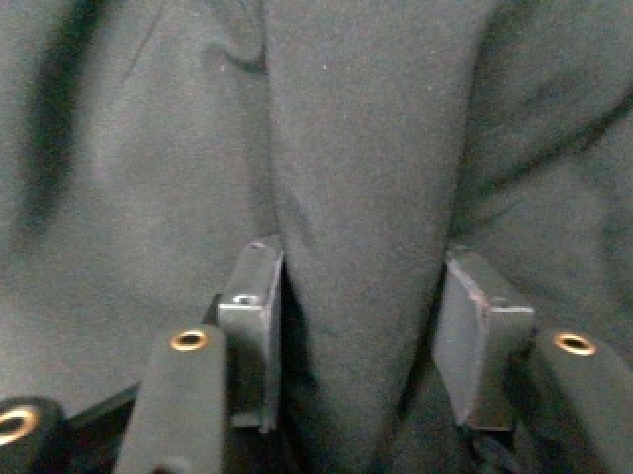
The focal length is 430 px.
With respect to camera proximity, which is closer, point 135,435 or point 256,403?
point 135,435

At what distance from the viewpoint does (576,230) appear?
10.4 cm

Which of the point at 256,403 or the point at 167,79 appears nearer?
the point at 256,403

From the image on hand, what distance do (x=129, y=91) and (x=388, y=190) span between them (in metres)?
0.08

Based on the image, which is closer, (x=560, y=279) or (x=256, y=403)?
(x=256, y=403)

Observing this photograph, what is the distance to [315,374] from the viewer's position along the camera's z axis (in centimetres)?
8.9

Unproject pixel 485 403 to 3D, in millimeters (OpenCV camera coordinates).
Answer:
(29, 29, 75)

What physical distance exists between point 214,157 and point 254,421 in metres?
0.06

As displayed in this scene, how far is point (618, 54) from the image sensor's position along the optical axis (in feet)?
0.32

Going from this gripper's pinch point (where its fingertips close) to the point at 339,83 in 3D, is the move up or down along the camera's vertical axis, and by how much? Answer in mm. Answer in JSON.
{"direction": "up", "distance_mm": 34}

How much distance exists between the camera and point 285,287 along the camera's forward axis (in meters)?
0.09

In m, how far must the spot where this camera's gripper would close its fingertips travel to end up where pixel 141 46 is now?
0.08

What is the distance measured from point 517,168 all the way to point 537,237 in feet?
0.06

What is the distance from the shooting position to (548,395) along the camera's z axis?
61mm

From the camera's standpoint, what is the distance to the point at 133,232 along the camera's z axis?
10.7 cm

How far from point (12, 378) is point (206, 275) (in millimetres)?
53

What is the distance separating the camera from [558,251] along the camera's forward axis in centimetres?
10.3

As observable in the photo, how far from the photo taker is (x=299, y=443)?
0.303 ft

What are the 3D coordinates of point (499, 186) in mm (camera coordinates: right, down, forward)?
(45, -12, 106)

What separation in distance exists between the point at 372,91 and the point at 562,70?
5.1 cm

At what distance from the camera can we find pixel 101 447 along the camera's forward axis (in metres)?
0.06

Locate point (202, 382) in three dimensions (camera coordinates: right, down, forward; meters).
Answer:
(-0.016, 0.020, 0.059)

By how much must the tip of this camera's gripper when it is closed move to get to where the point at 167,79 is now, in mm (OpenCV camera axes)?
(-47, -48, 0)

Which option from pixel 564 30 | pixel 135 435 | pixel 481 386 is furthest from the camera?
pixel 564 30

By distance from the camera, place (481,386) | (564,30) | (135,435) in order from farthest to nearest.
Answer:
(564,30)
(481,386)
(135,435)

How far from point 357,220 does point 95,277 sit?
69 mm

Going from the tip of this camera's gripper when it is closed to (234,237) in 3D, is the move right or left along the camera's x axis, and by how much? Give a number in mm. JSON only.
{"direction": "left", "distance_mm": 27}
